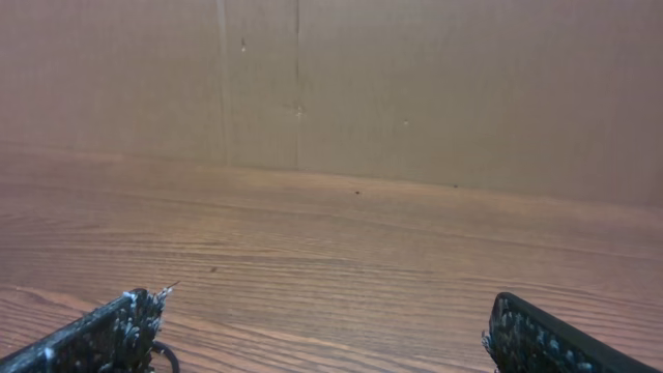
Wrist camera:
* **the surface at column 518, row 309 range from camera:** 8.2 centimetres
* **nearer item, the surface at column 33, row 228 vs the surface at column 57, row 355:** the surface at column 57, row 355
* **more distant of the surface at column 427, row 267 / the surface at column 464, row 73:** the surface at column 464, row 73
